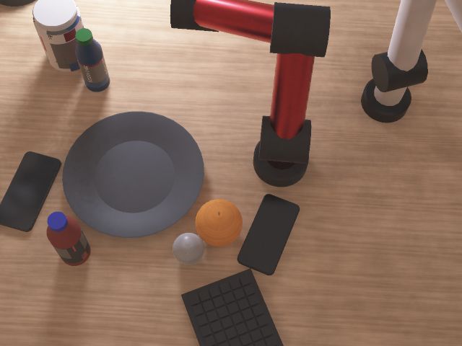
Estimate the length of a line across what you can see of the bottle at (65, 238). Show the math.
Physical size ≈ 5.0 cm
Endpoints: (54, 246), (80, 229)
Apparent size = √((80 - 54)² + (246 - 229)²) = 31 px
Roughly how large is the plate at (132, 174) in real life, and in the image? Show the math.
Physical size ≈ 26.2 cm
Endpoints: (63, 174), (203, 174)
Apparent size = 203 - 63 = 140 px
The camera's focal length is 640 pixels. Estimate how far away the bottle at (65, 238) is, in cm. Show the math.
Distance = focal length × physical size / apparent size = 640 × 5.0 / 31 = 103.2 cm
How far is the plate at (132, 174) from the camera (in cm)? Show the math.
Distance = focal length × physical size / apparent size = 640 × 26.2 / 140 = 119.8 cm
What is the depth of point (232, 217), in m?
1.110
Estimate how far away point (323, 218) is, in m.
1.190
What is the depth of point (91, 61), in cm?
121.1
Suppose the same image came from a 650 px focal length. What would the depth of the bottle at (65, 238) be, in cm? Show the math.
Distance = focal length × physical size / apparent size = 650 × 5.0 / 31 = 104.8 cm
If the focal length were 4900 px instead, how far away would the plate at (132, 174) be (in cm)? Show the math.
Distance = focal length × physical size / apparent size = 4900 × 26.2 / 140 = 917.0 cm
